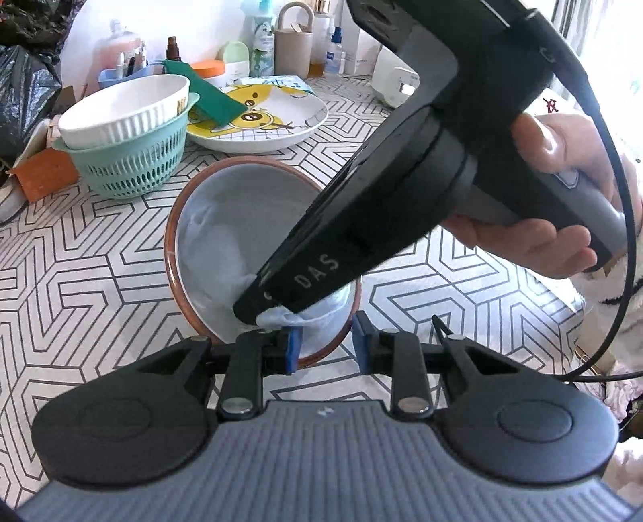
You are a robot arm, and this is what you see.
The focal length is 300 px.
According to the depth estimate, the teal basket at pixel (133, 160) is 8.3 inches from the camera.
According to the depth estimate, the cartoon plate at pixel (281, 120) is 15.2 inches from the camera.
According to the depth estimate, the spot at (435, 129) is 2.7 inches from the camera.
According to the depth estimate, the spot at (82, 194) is 10.1 inches from the camera.
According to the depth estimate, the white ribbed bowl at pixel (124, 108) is 9.9 inches from the camera.
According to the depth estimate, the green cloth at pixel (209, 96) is 14.1 inches from the camera.
